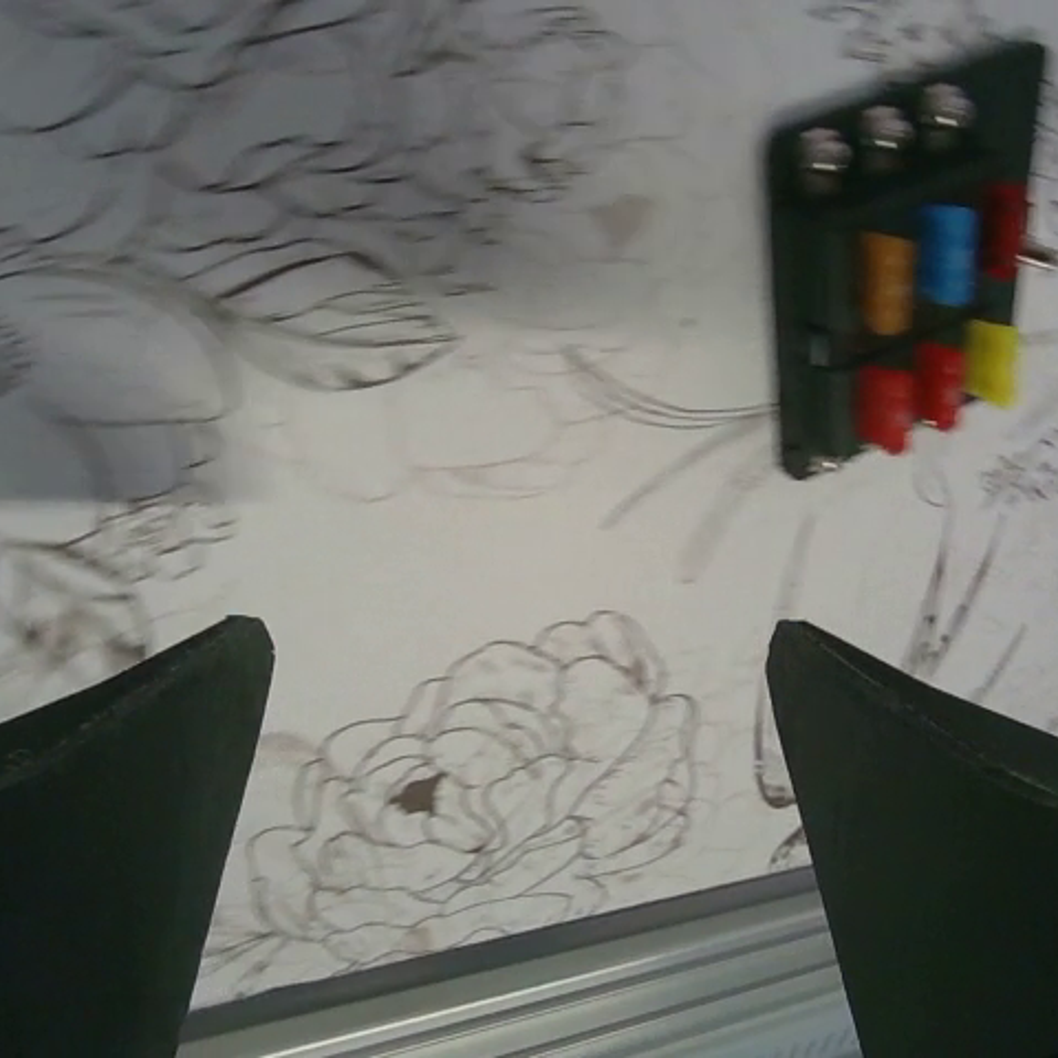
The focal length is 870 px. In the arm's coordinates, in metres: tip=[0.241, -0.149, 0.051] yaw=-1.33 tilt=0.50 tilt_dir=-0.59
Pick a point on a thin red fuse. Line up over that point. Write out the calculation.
Thin red fuse: at (884, 386)
Where the gripper would land: (413, 508)
Gap right in the picture ~ 0.098 m
Gap up in the picture ~ 0.024 m
Picture right, in the arm's axes = (cos(yaw), sin(yaw)) = (cos(-1.33), sin(-1.33)) = (0.238, -0.971)
Picture up, in the arm's axes = (-sin(yaw), cos(yaw)) = (0.971, 0.238)
Move = gap right * picture right + gap up * picture up = 0.098 * (0.238, -0.971) + 0.024 * (0.971, 0.238) = (0.047, -0.089) m
Goal = tip + move = (0.241, -0.149) + (0.047, -0.089) = (0.288, -0.238) m
Length of the move = sqrt(0.047**2 + (-0.089)**2) = 0.101 m
Lined up to begin with (within 0.02 m)? 0.101 >= 0.02, so no
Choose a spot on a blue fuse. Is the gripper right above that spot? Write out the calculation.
Blue fuse: at (948, 225)
Where the gripper would land: (413, 508)
Gap right in the picture ~ 0.105 m
Gap up in the picture ~ 0.058 m
Picture right, in the arm's axes = (cos(yaw), sin(yaw)) = (cos(-1.33), sin(-1.33)) = (0.238, -0.971)
Picture up, in the arm's axes = (-sin(yaw), cos(yaw)) = (0.971, 0.238)
Move = gap right * picture right + gap up * picture up = 0.105 * (0.238, -0.971) + 0.058 * (0.971, 0.238) = (0.081, -0.088) m
Goal = tip + move = (0.241, -0.149) + (0.081, -0.088) = (0.322, -0.237) m
Length of the move = sqrt(0.081**2 + (-0.088)**2) = 0.120 m
Lined up (within 0.02 m)? 0.120 >= 0.02, so no
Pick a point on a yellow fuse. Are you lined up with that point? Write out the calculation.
Yellow fuse: at (992, 342)
Where the gripper would land: (413, 508)
Gap right in the picture ~ 0.124 m
Gap up in the picture ~ 0.031 m
Picture right, in the arm's axes = (cos(yaw), sin(yaw)) = (cos(-1.33), sin(-1.33)) = (0.238, -0.971)
Picture up, in the arm's axes = (-sin(yaw), cos(yaw)) = (0.971, 0.238)
Move = gap right * picture right + gap up * picture up = 0.124 * (0.238, -0.971) + 0.031 * (0.971, 0.238) = (0.060, -0.113) m
Goal = tip + move = (0.241, -0.149) + (0.060, -0.113) = (0.301, -0.262) m
Length of the move = sqrt(0.060**2 + (-0.113)**2) = 0.128 m
Lined up (within 0.02 m)? 0.128 >= 0.02, so no
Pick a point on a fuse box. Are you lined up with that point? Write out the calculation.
Fuse box: at (900, 186)
Where the gripper would land: (413, 508)
Gap right in the picture ~ 0.099 m
Gap up in the picture ~ 0.064 m
Picture right, in the arm's axes = (cos(yaw), sin(yaw)) = (cos(-1.33), sin(-1.33)) = (0.238, -0.971)
Picture up, in the arm's axes = (-sin(yaw), cos(yaw)) = (0.971, 0.238)
Move = gap right * picture right + gap up * picture up = 0.099 * (0.238, -0.971) + 0.064 * (0.971, 0.238) = (0.086, -0.081) m
Goal = tip + move = (0.241, -0.149) + (0.086, -0.081) = (0.327, -0.230) m
Length of the move = sqrt(0.086**2 + (-0.081)**2) = 0.118 m
Lined up (within 0.02 m)? 0.118 >= 0.02, so no
